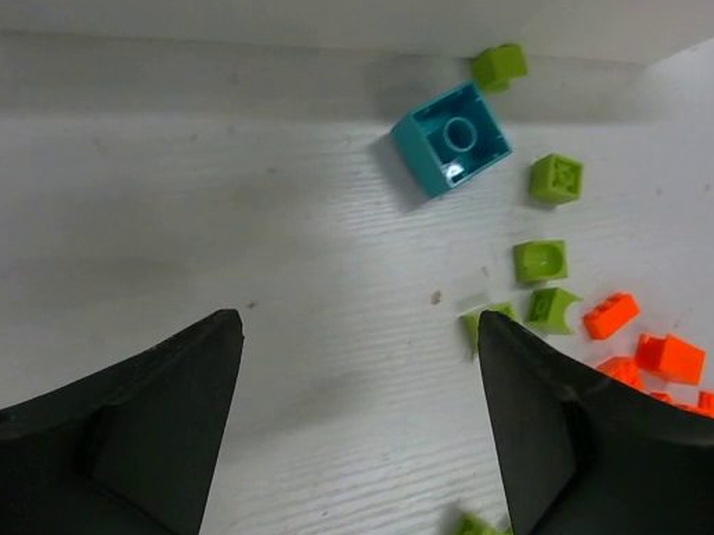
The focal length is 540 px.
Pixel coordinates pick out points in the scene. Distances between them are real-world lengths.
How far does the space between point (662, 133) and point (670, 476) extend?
25.1 centimetres

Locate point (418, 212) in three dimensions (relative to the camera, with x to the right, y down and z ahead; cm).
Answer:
(2.4, -2.2, 21.2)

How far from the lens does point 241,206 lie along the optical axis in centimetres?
19.3

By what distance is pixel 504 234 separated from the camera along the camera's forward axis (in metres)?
0.222

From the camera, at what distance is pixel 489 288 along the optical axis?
217 millimetres

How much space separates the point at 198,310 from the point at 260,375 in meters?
0.031

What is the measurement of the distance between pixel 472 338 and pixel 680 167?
144mm

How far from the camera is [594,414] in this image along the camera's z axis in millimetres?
76

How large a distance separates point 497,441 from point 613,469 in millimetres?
64

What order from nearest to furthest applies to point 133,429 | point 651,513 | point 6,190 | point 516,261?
point 651,513
point 133,429
point 6,190
point 516,261

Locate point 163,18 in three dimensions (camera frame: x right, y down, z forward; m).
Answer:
(-0.061, -0.079, 0.174)

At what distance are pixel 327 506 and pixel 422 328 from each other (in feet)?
0.237

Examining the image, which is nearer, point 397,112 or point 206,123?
point 206,123

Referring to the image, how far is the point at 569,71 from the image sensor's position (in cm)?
24.1

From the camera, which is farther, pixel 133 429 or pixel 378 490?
pixel 378 490

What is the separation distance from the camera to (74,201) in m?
0.178

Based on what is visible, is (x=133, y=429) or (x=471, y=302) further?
(x=471, y=302)

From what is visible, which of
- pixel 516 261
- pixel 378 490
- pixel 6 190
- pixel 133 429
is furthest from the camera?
pixel 516 261

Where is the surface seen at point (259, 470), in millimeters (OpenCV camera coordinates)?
(-33, 69, 185)

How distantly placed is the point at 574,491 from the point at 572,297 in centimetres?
14.9

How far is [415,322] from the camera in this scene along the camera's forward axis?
0.207m

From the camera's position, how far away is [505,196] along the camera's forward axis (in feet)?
0.737

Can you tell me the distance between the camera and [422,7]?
178 millimetres
